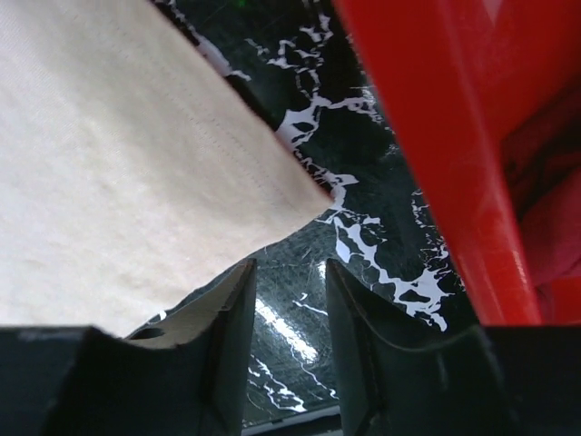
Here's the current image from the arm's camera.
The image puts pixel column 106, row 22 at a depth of 0.120 meters.
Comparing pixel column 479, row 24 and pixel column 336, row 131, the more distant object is pixel column 336, row 131.
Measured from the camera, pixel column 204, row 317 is 0.086 meters away.
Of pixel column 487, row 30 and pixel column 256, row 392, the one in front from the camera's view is pixel column 487, row 30.
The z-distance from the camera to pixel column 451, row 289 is 0.197 meters.
